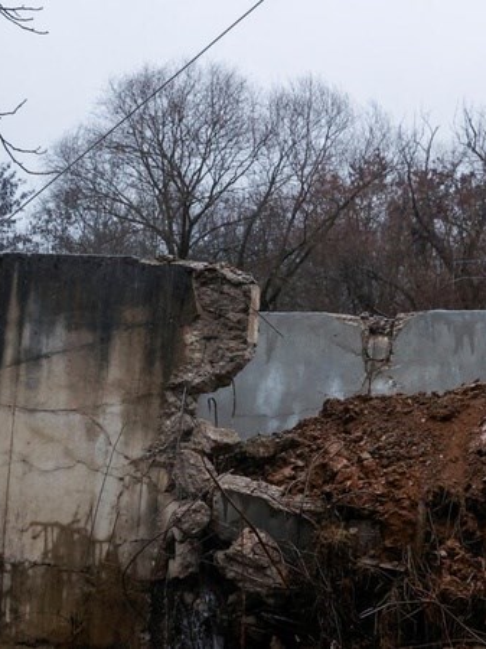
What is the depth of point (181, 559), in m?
6.652
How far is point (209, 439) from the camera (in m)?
6.859
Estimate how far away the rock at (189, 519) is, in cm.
665.6
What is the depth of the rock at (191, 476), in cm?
671.9
